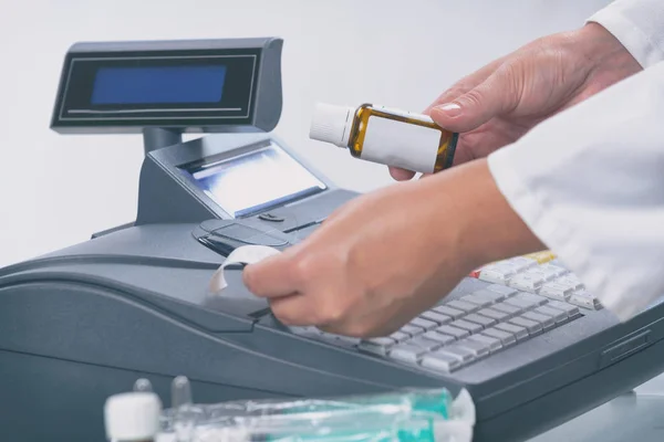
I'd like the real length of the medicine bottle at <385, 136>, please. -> 0.10 m
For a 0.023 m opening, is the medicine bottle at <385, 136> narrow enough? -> no
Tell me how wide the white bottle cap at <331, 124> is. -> 0.03 m
